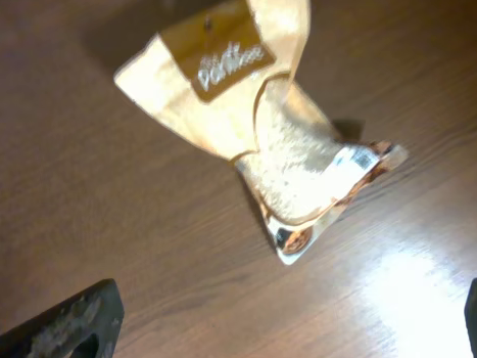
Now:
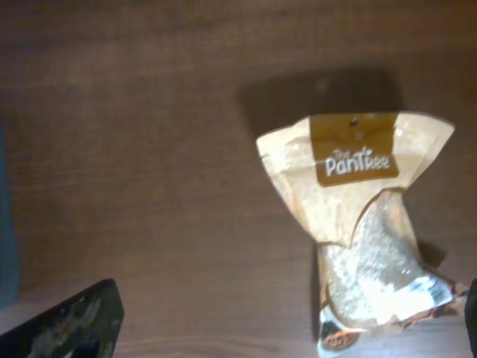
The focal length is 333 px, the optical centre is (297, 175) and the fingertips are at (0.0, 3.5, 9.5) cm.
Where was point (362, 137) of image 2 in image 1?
[223, 37]
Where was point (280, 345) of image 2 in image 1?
[245, 271]
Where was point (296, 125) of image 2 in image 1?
[150, 49]
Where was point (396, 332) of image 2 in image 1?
[343, 211]
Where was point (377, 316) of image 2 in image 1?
[318, 205]
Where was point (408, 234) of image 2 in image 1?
[319, 119]
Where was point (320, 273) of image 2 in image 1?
[251, 190]
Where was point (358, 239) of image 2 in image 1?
[269, 140]
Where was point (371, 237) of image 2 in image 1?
[282, 135]
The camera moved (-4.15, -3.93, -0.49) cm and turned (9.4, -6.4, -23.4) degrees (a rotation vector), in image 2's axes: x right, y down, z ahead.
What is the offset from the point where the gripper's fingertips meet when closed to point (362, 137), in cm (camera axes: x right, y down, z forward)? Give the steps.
In image 1: (223, 37)
Lens distortion: small
Without the rotation = (223, 37) rotated by (-9.4, 6.4, 23.4) degrees = (309, 88)
Shift in x = 309 - 362 = -53 px
Pixels from centre = 309 - 297 = 12 px
Depth = (focal length * move right - pixels from centre * move ahead) / shift = (333 * (-4.15) - 12 * (-0.49)) / (-53) = (-1381.95 - (-5.88)) / (-53) = -1376.07 / (-53) = 26.0 cm
Right of the camera = (x - centre x) * depth / focal length = (362 - 297) * 26.0 / 333 = 5.1 cm
Down from the camera = (y - centre y) * depth / focal length = (137 - 175) * 26.0 / 333 = -3.0 cm
From the fingertips = (right, down, depth) - fingertips = (5.1, -3.0, 26.0) - (0.0, 3.5, 9.5) = (5.1, -6.5, 16.5) cm
Between the fingers? no
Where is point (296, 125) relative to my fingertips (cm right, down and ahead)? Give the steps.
In image 1: (150, 49)
Lens distortion: small
Without the rotation = (150, 49) rotated by (-9.4, 6.4, 23.4) degrees = (244, 74)
Shift in x = 244 - 296 = -52 px
Pixels from centre = 244 - 297 = -53 px
Depth = (focal length * move right - pixels from centre * move ahead) / shift = (333 * (-4.15) - (-53) * (-0.49)) / (-52) = (-1381.95 - 25.97) / (-52) = -1407.92 / (-52) = 27.1 cm
Right of the camera = (x - centre x) * depth / focal length = (296 - 297) * 27.1 / 333 = -0.1 cm
Down from the camera = (y - centre y) * depth / focal length = (125 - 175) * 27.1 / 333 = -4.1 cm
From the fingertips = (right, down, depth) - fingertips = (-0.1, -4.1, 27.1) - (0.0, 3.5, 9.5) = (-0.1, -7.6, 17.6) cm
Between the fingers? no
